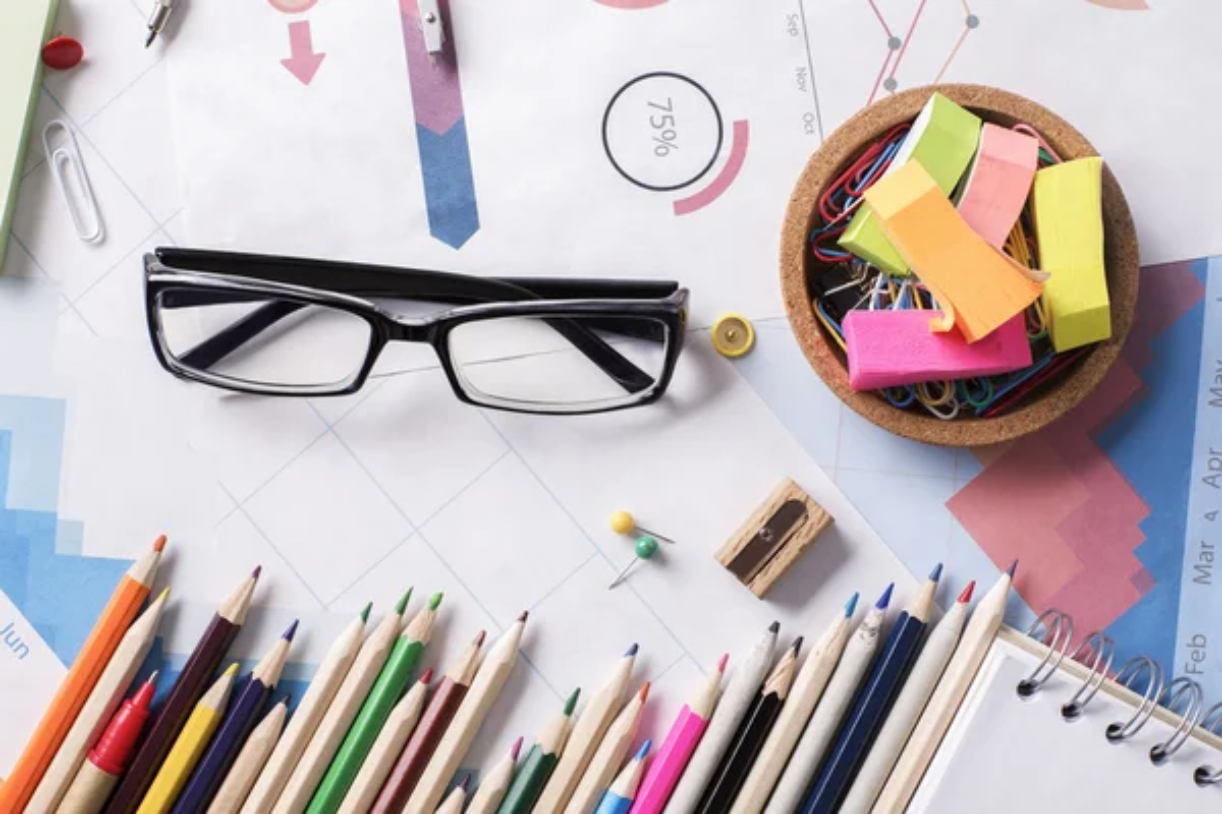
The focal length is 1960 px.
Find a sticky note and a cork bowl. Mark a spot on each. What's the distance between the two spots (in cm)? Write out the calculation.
Sticky note: at (1072, 251), depth ≈ 49.1 cm
Cork bowl: at (805, 269), depth ≈ 50.2 cm
Difference in the image plane ≈ 6.6 cm
Depth difference = 50.2 - 49.1 = 1.1 cm
Straight-line distance = √(difference in the image plane² + depth difference²) = √(6.6² + 1.1²) = 6.7 cm
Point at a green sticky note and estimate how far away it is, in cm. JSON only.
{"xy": [937, 159], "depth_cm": 49.4}
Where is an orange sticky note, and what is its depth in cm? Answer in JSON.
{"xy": [950, 255], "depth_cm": 48.4}
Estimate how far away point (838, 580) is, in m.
0.527
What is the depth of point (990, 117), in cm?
50.4
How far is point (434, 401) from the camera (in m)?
0.532
